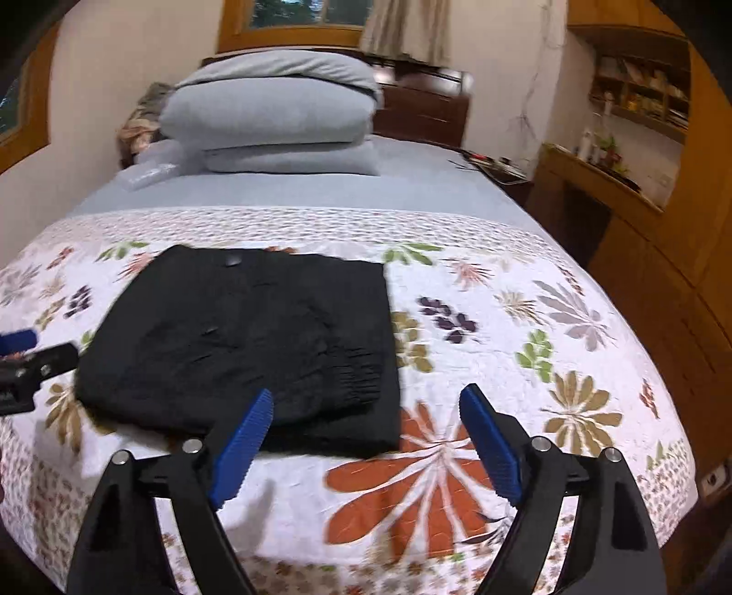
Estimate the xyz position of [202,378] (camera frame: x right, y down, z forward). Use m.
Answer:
(-0.128, 0.053, 0.191)

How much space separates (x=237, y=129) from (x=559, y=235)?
201.1 cm

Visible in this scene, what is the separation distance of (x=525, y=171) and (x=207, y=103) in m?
2.13

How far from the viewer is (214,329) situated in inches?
8.94

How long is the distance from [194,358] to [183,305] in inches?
2.78

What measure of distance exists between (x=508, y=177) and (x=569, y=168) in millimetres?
529

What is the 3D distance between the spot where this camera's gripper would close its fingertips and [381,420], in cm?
8.5

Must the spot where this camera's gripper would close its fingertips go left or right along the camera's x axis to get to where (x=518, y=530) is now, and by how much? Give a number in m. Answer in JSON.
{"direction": "right", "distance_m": 0.033}

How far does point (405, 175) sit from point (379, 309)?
0.79 m

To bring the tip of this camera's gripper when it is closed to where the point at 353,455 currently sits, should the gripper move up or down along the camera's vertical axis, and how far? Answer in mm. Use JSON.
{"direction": "down", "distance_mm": 87}

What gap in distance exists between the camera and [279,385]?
19.1 centimetres

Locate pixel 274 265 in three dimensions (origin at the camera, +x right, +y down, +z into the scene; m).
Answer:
(-0.094, -0.048, 0.278)

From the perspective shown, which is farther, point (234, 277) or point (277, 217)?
point (277, 217)

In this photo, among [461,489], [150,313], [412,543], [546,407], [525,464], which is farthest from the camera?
[546,407]

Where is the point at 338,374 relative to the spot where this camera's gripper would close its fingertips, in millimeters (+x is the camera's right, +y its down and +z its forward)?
(-20, 8, 68)

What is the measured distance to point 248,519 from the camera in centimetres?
16.4

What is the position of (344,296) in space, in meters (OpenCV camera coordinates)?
(-0.019, -0.014, 0.256)

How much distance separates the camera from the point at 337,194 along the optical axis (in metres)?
0.69

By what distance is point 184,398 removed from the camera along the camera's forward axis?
0.567 feet

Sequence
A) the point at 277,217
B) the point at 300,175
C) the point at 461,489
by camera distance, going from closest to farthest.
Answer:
1. the point at 461,489
2. the point at 277,217
3. the point at 300,175

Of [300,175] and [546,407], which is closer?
[546,407]

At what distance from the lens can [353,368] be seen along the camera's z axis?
0.20m

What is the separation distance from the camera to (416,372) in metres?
0.29

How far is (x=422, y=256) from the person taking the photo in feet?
1.58

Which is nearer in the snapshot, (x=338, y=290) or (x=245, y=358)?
(x=245, y=358)

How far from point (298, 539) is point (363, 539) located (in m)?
0.05

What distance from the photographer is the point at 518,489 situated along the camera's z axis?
0.06 metres
